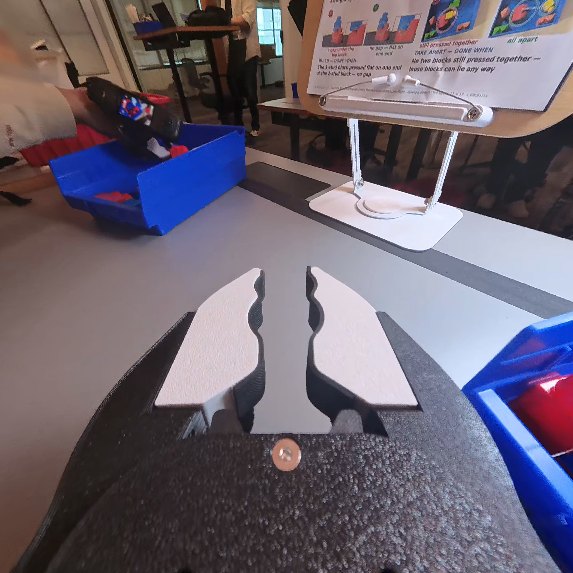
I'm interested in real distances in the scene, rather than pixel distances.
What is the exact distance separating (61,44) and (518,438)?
765.9 cm

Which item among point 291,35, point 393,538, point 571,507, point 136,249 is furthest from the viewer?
point 291,35

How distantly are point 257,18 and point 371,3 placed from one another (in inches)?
256.22

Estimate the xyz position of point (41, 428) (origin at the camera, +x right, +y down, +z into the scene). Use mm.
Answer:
(-202, 117, 198)

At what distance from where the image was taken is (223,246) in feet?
1.23

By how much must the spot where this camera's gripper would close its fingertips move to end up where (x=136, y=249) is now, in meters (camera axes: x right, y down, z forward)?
(-0.236, -0.051, 0.236)

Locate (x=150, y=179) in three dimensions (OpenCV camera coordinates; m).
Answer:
(-0.194, -0.153, 0.344)

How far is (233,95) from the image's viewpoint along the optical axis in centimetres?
301.9

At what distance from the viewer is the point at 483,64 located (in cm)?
23.4

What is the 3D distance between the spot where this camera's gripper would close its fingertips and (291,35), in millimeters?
5654

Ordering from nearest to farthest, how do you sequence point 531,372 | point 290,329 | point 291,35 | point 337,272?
point 531,372
point 290,329
point 337,272
point 291,35

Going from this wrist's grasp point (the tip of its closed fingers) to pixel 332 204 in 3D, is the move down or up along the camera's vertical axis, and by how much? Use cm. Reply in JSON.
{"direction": "up", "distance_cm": 14.2}

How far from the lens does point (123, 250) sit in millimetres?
380

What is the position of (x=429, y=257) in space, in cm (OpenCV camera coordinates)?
(19.5, -4.0, 32.9)

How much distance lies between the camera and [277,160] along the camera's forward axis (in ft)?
2.14

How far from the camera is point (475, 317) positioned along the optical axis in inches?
10.02

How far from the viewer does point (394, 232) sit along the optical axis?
369mm

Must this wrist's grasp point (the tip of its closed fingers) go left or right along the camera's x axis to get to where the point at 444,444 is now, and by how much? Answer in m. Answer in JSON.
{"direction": "right", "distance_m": 0.036}

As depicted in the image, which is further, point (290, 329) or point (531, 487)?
point (290, 329)

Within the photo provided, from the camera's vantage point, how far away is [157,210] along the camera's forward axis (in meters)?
0.37

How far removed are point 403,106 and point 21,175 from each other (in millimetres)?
835

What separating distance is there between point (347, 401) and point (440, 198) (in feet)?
5.93

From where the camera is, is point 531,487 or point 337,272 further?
point 337,272

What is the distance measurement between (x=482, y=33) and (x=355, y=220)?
22.7 cm

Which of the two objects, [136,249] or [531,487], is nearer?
[531,487]

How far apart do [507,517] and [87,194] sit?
24.24 inches

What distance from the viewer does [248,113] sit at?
15.476 ft
